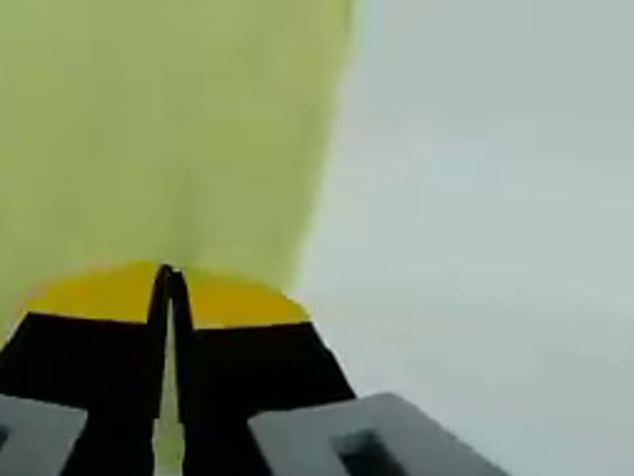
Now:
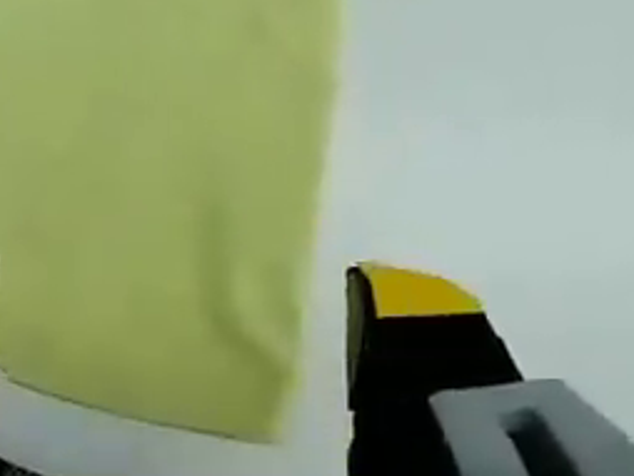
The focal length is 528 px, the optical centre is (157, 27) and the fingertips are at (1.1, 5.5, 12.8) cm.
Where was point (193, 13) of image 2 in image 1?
[198, 41]
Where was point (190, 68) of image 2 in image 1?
[188, 97]
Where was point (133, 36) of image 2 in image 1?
[134, 55]
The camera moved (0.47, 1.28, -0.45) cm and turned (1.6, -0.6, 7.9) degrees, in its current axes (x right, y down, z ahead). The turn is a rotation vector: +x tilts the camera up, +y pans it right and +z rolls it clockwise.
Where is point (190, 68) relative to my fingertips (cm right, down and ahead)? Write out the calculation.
Same point in image 1: (188, 97)
Lens distortion: small
Without the rotation = (188, 97) rotated by (-1.6, 0.6, -7.9) degrees = (204, 107)
Disparity in y = 107 - 68 = 39 px
Pixels from centre = 107 - 27 = 80 px
Depth = (focal length * move down - pixels from centre * move ahead) / disparity = (528 * 1.28 - 80 * (-0.45)) / 39 = (675.84 - (-36)) / 39 = 711.84 / 39 = 18.3 cm
Right of the camera = (x - centre x) * depth / focal length = (190 - 157) * 18.3 / 528 = 1.1 cm
Down from the camera = (y - centre y) * depth / focal length = (68 - 27) * 18.3 / 528 = 1.4 cm
From the fingertips = (right, down, depth) - fingertips = (1.1, 1.4, 18.3) - (1.1, 5.5, 12.8) = (0.0, -4.1, 5.5) cm
Is that point where the fingertips would close? no
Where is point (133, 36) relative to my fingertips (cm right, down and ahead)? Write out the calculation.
Same point in image 1: (134, 55)
Lens distortion: small
Without the rotation = (134, 55) rotated by (-1.6, 0.6, -7.9) degrees = (145, 72)
Disparity in y = 72 - 36 = 36 px
Pixels from centre = 72 - 27 = 45 px
Depth = (focal length * move down - pixels from centre * move ahead) / disparity = (528 * 1.28 - 45 * (-0.45)) / 36 = (675.84 - (-20.25)) / 36 = 696.09 / 36 = 19.3 cm
Right of the camera = (x - centre x) * depth / focal length = (133 - 157) * 19.3 / 528 = -0.9 cm
Down from the camera = (y - centre y) * depth / focal length = (36 - 27) * 19.3 / 528 = 0.3 cm
From the fingertips = (right, down, depth) - fingertips = (-0.9, 0.3, 19.3) - (1.1, 5.5, 12.8) = (-2.0, -5.2, 6.5) cm
Is that point where the fingertips would close? no
